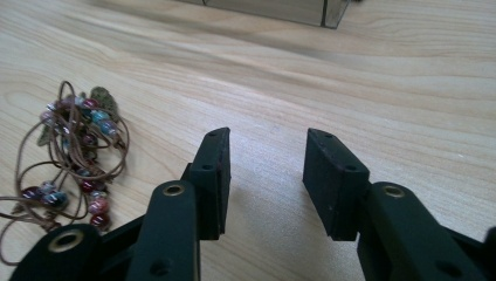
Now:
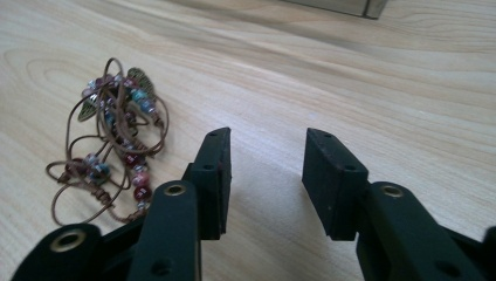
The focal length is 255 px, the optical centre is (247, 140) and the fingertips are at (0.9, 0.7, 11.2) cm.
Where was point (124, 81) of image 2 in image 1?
[84, 102]
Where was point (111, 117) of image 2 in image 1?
[68, 142]
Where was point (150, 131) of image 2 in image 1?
[111, 153]
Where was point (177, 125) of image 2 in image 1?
[139, 146]
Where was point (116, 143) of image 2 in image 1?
[72, 169]
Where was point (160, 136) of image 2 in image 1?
[121, 158]
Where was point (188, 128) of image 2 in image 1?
[151, 148]
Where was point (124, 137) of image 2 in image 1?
[78, 163]
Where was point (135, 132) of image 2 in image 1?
[94, 156]
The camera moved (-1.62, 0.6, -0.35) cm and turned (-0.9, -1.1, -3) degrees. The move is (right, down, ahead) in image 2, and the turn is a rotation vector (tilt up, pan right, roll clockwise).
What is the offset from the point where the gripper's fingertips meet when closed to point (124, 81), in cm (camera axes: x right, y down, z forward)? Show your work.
In image 1: (84, 102)
Lens distortion: small
Without the rotation = (84, 102) rotated by (0.9, 1.1, 3) degrees = (93, 90)
Disparity in x = 93 - 124 = -31 px
Pixels from centre = 93 - 247 = -154 px
Depth = (focal length * move right - pixels from centre * move ahead) / disparity = (255 * (-1.62) - (-154) * (-0.35)) / (-31) = (-413.1 - 53.9) / (-31) = -467 / (-31) = 15.1 cm
Right of the camera = (x - centre x) * depth / focal length = (124 - 247) * 15.1 / 255 = -7.3 cm
Down from the camera = (y - centre y) * depth / focal length = (81 - 140) * 15.1 / 255 = -3.5 cm
Offset = (right, down, depth) - fingertips = (-7.3, -3.5, 15.1) - (0.9, 0.7, 11.2) = (-8.2, -4.2, 3.9) cm
Between the fingers? no
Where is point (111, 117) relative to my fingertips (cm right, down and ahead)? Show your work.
In image 1: (68, 142)
Lens distortion: small
Without the rotation = (68, 142) rotated by (0.9, 1.1, 3) degrees = (75, 129)
Disparity in x = 75 - 111 = -36 px
Pixels from centre = 75 - 247 = -172 px
Depth = (focal length * move right - pixels from centre * move ahead) / disparity = (255 * (-1.62) - (-172) * (-0.35)) / (-36) = (-413.1 - 60.2) / (-36) = -473.3 / (-36) = 13.1 cm
Right of the camera = (x - centre x) * depth / focal length = (111 - 247) * 13.1 / 255 = -7.0 cm
Down from the camera = (y - centre y) * depth / focal length = (117 - 140) * 13.1 / 255 = -1.2 cm
Offset = (right, down, depth) - fingertips = (-7.0, -1.2, 13.1) - (0.9, 0.7, 11.2) = (-7.9, -1.9, 1.9) cm
Between the fingers? no
